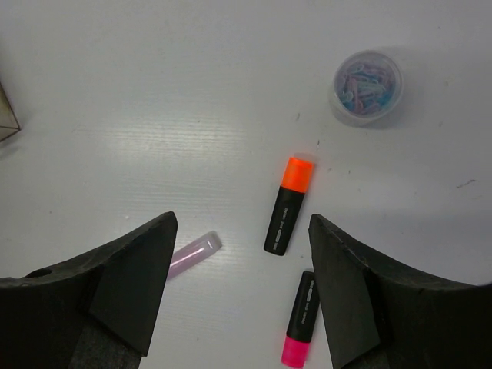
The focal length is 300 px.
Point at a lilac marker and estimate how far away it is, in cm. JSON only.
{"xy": [194, 254], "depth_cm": 35.1}
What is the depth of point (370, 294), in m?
0.069
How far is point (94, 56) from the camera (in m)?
0.360
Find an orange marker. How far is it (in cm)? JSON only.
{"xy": [287, 206], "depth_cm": 31.5}
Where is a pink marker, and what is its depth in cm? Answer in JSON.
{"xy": [300, 329], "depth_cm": 32.1}
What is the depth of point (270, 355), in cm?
34.4
